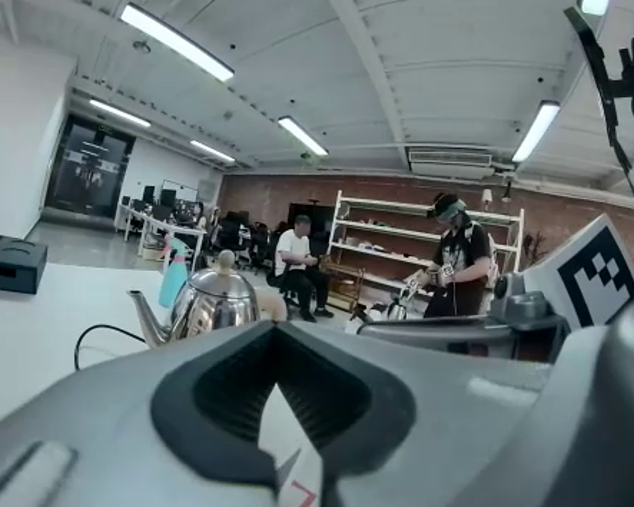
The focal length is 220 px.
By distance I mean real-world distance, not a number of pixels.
[request] Distance between the spot at (x=375, y=294) and the spot at (x=70, y=212) please
A rough figure will do.
[reply] Close to 6.4 m.
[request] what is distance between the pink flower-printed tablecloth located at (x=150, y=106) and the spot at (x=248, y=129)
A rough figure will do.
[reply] I don't see the pink flower-printed tablecloth anywhere in the frame.
[request] Am I right that the spot at (x=401, y=139) is closer to the camera than the spot at (x=252, y=96), or not?
[reply] no
[request] How far is the spot at (x=129, y=126) to the kettle located at (x=218, y=301)? A rough figure will do.
[reply] It comes to 5.4 m.
